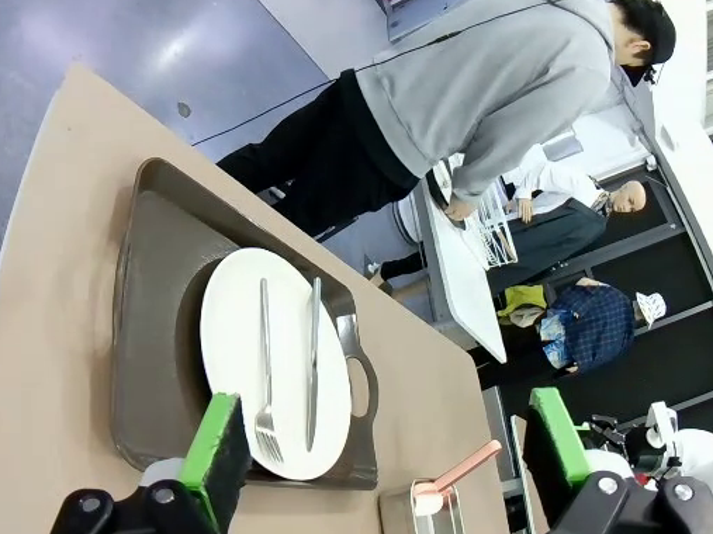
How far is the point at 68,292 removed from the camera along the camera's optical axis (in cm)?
34.6

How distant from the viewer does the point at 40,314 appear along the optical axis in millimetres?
317

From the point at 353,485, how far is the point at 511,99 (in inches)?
32.36

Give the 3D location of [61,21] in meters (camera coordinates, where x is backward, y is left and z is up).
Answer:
(-1.297, 0.944, 0.768)

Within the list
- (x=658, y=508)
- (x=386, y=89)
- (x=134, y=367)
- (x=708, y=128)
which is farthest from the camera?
(x=708, y=128)

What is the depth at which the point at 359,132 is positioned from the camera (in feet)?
3.643

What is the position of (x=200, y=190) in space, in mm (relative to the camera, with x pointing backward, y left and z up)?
(-494, 157, 76)

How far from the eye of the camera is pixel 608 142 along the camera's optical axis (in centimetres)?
378.0

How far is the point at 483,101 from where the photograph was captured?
1.015 meters

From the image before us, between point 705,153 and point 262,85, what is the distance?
3.607 m

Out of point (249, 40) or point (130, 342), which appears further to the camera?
point (249, 40)

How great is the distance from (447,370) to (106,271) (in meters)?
0.835

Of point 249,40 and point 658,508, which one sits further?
point 249,40

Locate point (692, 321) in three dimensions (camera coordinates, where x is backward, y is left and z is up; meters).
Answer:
(-3.536, -2.740, -0.453)

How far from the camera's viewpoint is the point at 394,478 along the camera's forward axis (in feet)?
2.285

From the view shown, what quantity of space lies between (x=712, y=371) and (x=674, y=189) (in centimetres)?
156.3

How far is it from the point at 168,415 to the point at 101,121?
27.4 cm

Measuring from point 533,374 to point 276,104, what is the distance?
104.17 inches

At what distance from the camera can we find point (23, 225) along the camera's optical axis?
0.323m

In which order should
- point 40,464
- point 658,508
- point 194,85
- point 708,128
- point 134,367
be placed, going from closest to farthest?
point 658,508 → point 40,464 → point 134,367 → point 194,85 → point 708,128

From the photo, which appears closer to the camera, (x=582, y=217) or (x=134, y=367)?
(x=134, y=367)

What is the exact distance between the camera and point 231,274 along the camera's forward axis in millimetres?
509

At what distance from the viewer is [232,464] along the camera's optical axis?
0.122 m
